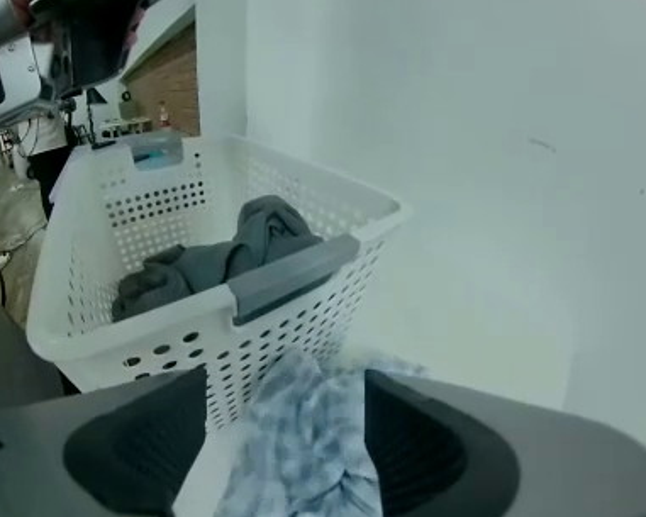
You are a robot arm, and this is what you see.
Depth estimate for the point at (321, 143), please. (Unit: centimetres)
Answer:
67.5 cm
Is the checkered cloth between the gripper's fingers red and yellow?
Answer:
No, the checkered cloth is blue and white.
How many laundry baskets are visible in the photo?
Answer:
There is one laundry basket visible.
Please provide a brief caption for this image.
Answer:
Robot gripper near fabric and a laundry basket
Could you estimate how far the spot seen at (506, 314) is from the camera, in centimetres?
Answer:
46.4 cm
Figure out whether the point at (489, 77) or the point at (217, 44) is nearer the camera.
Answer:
the point at (489, 77)
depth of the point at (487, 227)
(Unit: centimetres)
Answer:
44.6 cm
